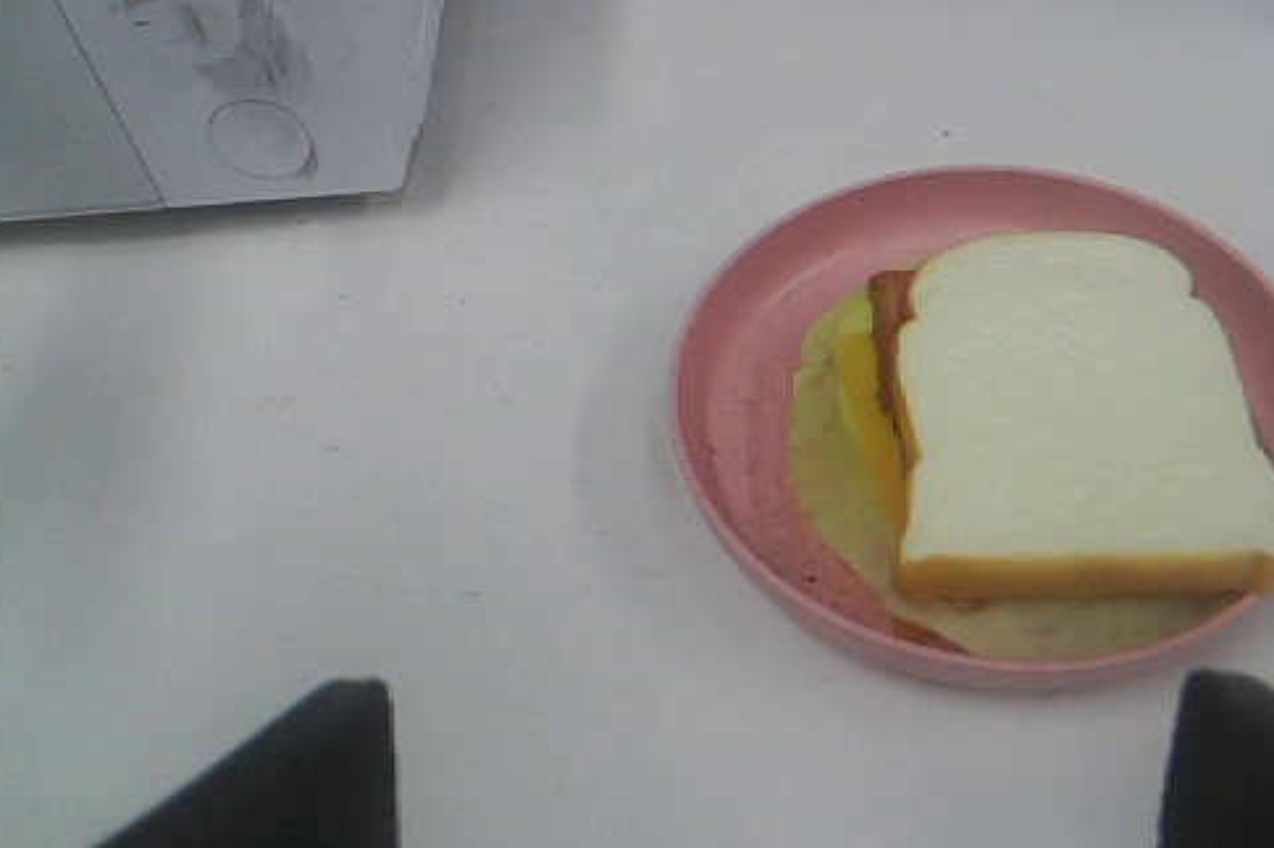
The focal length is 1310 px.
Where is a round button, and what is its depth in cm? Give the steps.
Pixel: (258, 137)
Edges: (211, 139), (311, 139)
Apparent size = 311 − 211 = 100 px
Physical size ≈ 3.5 cm
Depth = focal length × physical size / apparent size = 1310 × 3.5 / 100 = 45.9 cm
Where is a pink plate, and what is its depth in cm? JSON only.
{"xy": [736, 360], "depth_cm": 46.0}
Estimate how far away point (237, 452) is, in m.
0.456
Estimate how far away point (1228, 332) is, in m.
0.445
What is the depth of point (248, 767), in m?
0.097
